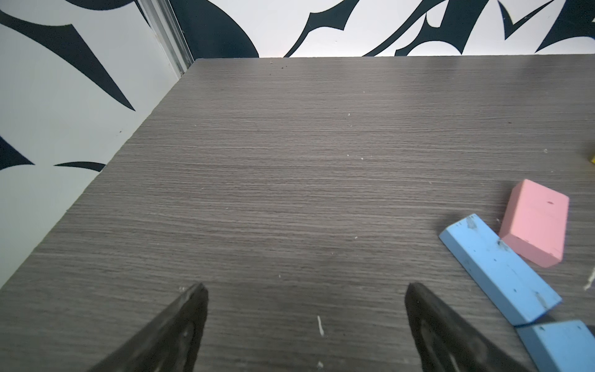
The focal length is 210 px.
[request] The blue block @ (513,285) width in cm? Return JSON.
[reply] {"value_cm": 3.3}
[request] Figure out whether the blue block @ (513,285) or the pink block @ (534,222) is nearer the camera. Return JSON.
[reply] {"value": "blue block"}
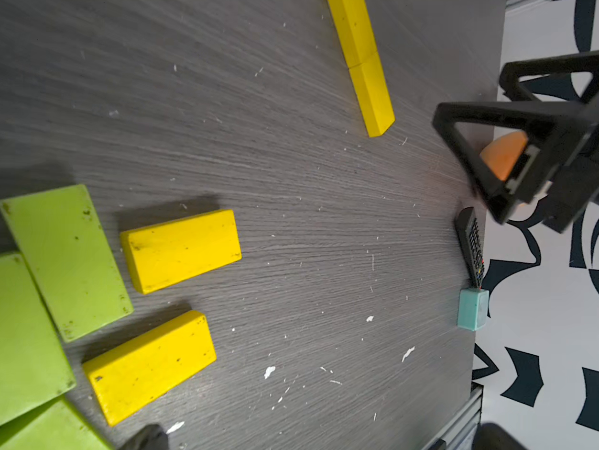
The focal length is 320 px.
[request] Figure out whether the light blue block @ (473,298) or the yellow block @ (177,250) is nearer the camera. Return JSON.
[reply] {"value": "yellow block"}
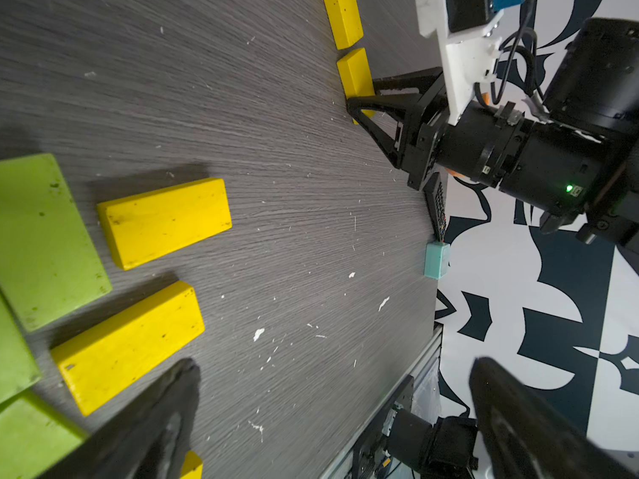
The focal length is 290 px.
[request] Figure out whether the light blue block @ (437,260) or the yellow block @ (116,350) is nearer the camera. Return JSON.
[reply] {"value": "yellow block"}
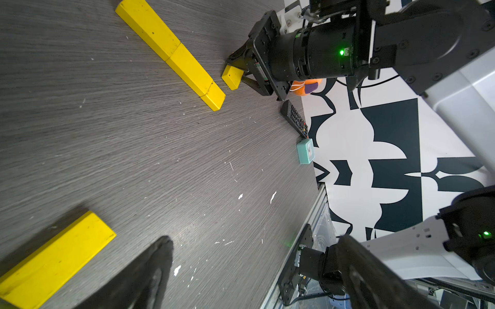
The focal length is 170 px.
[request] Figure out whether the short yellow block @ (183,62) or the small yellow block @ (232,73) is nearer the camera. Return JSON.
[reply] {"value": "short yellow block"}
